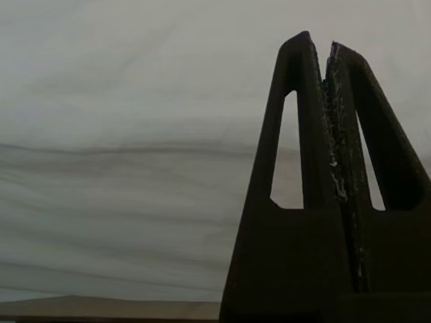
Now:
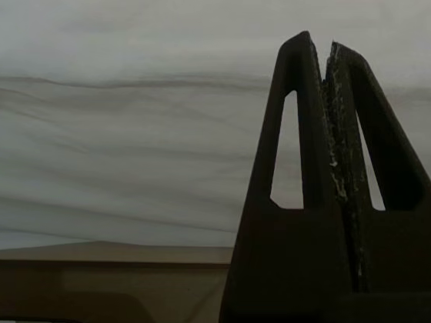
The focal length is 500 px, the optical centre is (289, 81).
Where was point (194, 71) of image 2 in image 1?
[181, 138]
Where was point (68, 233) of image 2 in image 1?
[50, 289]
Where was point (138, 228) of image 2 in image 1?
[124, 285]
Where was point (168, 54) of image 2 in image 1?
[153, 120]
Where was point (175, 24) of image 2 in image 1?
[160, 85]
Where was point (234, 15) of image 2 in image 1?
[226, 75]
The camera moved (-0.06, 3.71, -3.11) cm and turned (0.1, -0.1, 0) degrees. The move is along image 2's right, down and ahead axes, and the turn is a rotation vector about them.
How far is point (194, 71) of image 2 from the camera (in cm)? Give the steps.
Same point in image 1: (181, 138)
Lens distortion: small
Corrected for the turn = (181, 138) rotated by (-0.1, 0.1, 0) degrees = (182, 139)
Parallax in y = 139 - 71 = 68 px
Pixels from centre = 139 - 81 = 58 px
Depth = (focal length · move down - pixels from centre · move ahead) / parallax = (500 · 3.71 - 58 · (-3.11)) / 68 = (1855 - (-180.38)) / 68 = 2035.38 / 68 = 29.9 cm
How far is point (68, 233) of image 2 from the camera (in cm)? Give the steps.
Same point in image 1: (50, 289)
Lens distortion: small
Corrected for the turn = (50, 289) rotated by (-0.1, 0.1, 0) degrees = (51, 290)
Parallax in y = 290 - 233 = 57 px
Pixels from centre = 290 - 81 = 209 px
Depth = (focal length · move down - pixels from centre · move ahead) / parallax = (500 · 3.71 - 209 · (-3.11)) / 57 = (1855 - (-649.99)) / 57 = 2504.99 / 57 = 43.9 cm
